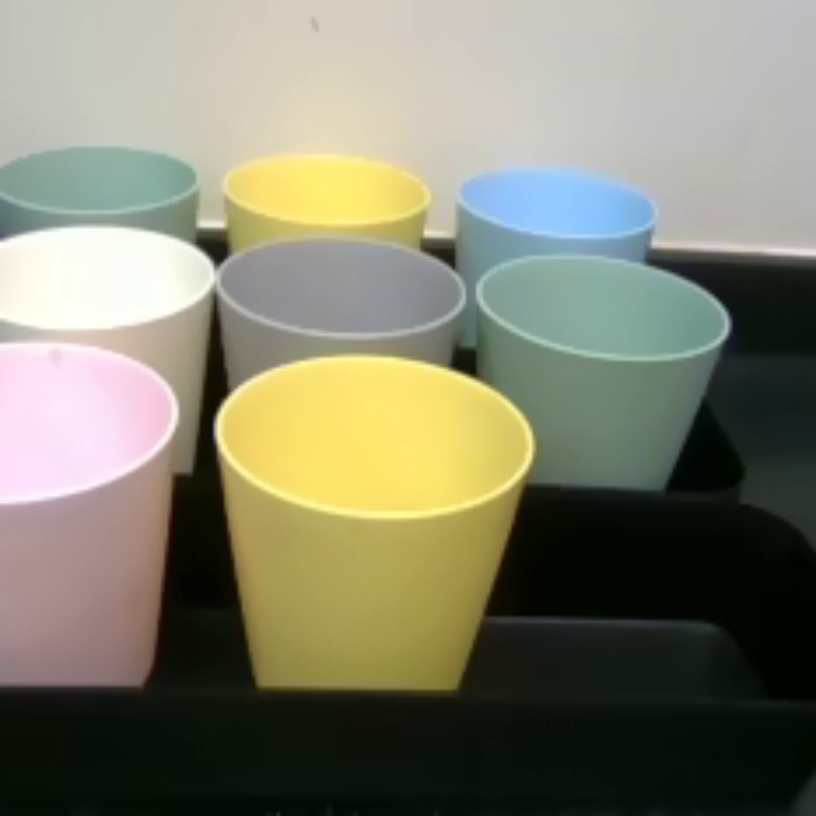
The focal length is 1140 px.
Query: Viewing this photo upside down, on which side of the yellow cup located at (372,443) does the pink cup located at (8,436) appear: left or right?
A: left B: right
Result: B: right
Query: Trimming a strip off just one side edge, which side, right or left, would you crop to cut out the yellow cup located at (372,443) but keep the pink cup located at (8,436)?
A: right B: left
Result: A: right
